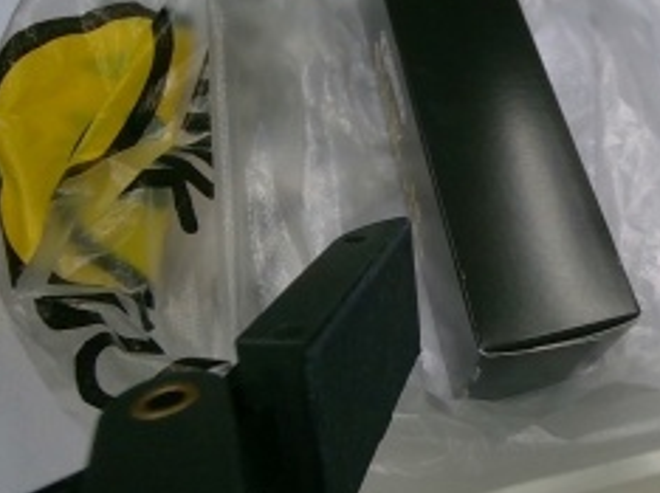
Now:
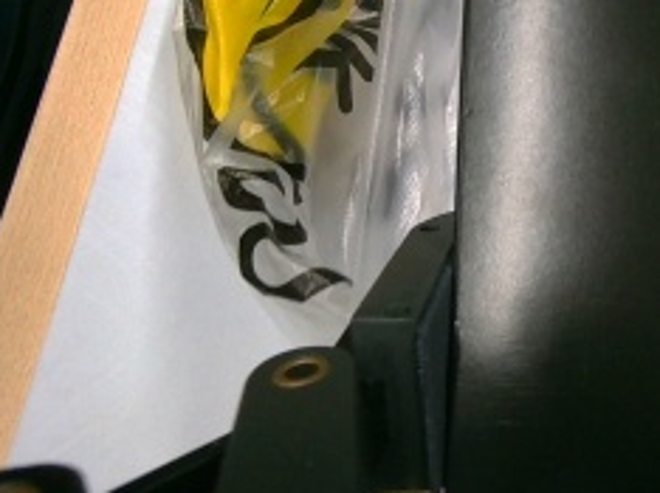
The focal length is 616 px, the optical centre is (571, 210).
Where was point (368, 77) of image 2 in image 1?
[209, 193]
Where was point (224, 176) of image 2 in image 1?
[44, 304]
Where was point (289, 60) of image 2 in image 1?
[111, 187]
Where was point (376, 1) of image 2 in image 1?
[204, 120]
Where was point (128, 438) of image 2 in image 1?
out of view
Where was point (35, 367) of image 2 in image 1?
out of view
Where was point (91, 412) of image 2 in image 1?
out of view
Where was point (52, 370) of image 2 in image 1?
out of view
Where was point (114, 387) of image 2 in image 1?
out of view
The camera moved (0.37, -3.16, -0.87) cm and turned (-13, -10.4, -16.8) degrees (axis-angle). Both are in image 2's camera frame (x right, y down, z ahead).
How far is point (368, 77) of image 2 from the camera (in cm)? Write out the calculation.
In image 1: (209, 193)
Lens distortion: small
With the camera's turn undone = (209, 193) rotated by (13, 10.4, 16.8) degrees = (371, -27)
Shift in y = -27 - 77 = -104 px
Pixels from centre = -27 - 210 = -237 px
Depth = (focal length · move down - pixels from centre · move ahead) / shift = (616 · (-3.16) - (-237) · (-0.87)) / (-104) = (-1946.56 - 206.19) / (-104) = -2152.75 / (-104) = 20.7 cm
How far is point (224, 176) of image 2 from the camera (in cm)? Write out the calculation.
In image 1: (44, 304)
Lens distortion: small
With the camera's turn undone = (44, 304) rotated by (13, 10.4, 16.8) degrees = (221, 38)
Shift in y = 38 - 176 = -138 px
Pixels from centre = 38 - 210 = -172 px
Depth = (focal length · move down - pixels from centre · move ahead) / shift = (616 · (-3.16) - (-172) · (-0.87)) / (-138) = (-1946.56 - 149.64) / (-138) = -2096.2 / (-138) = 15.2 cm
